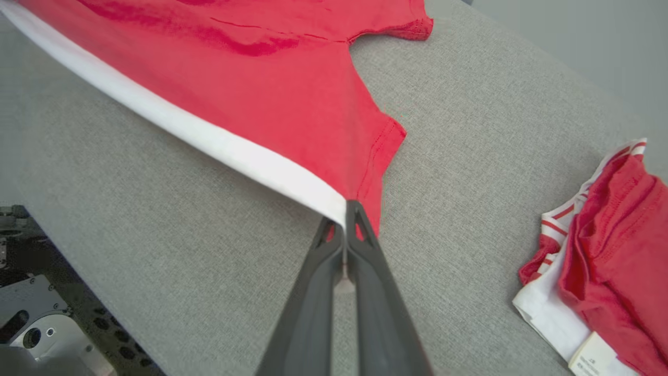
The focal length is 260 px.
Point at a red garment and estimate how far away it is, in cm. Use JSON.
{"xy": [613, 280], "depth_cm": 16.8}
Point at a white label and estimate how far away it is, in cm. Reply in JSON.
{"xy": [592, 358], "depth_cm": 16.8}
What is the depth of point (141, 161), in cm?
20.9
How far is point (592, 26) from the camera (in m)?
0.44
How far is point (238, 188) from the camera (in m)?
0.20
